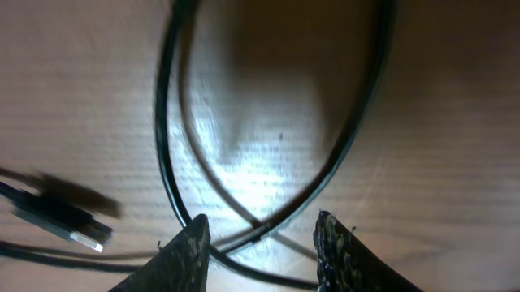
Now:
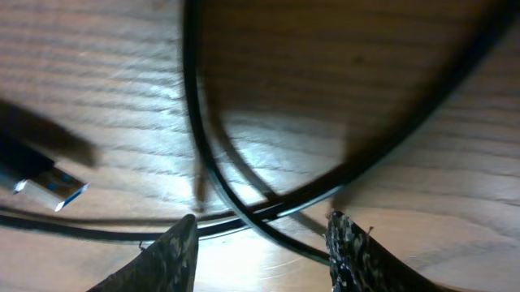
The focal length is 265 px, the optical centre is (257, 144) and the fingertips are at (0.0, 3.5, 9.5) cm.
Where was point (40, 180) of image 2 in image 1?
[83, 230]
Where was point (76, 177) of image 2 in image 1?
[107, 225]
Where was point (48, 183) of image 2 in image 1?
[88, 232]
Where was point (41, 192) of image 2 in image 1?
[84, 239]
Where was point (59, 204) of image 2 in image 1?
[98, 247]
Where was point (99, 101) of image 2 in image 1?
[120, 175]
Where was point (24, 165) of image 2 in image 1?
[73, 220]
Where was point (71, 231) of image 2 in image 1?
[104, 266]
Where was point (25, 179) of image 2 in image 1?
[73, 231]
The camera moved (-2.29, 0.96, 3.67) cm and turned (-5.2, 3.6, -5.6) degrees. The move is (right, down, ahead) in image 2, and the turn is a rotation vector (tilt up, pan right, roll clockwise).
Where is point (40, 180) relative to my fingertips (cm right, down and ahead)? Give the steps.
Match in image 1: (83, 230)
Lens distortion: small
Without the rotation = (83, 230) rotated by (5.2, -3.6, 5.6) degrees = (56, 189)
Parallax in x = 56 - 40 = 16 px
Pixels from centre = 56 - 257 = -201 px
Depth = (focal length * move right - pixels from centre * move ahead) / parallax = (265 * (-2.29) - (-201) * 3.67) / 16 = (-606.85 - (-737.67)) / 16 = 130.82 / 16 = 8.2 cm
Right of the camera = (x - centre x) * depth / focal length = (40 - 257) * 8.2 / 265 = -6.7 cm
Down from the camera = (y - centre y) * depth / focal length = (180 - 144) * 8.2 / 265 = 1.1 cm
Offset = (right, down, depth) - fingertips = (-6.7, 1.1, 8.2) - (0.0, 3.5, 9.5) = (-6.7, -2.4, -1.3) cm
Between the fingers? no
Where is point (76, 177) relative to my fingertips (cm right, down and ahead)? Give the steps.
Match in image 1: (107, 225)
Lens distortion: small
Without the rotation = (107, 225) rotated by (5.2, -3.6, 5.6) degrees = (81, 186)
Parallax in y = 186 - 177 = 9 px, too small to triangulate
Estimated depth ~ 9.5 cm
Right of the camera = (x - centre x) * depth / focal length = (76 - 257) * 9.5 / 265 = -6.5 cm
Down from the camera = (y - centre y) * depth / focal length = (177 - 144) * 9.5 / 265 = 1.2 cm
Offset = (right, down, depth) - fingertips = (-6.5, 1.2, 9.5) - (0.0, 3.5, 9.5) = (-6.5, -2.3, 0.0) cm
Between the fingers? no
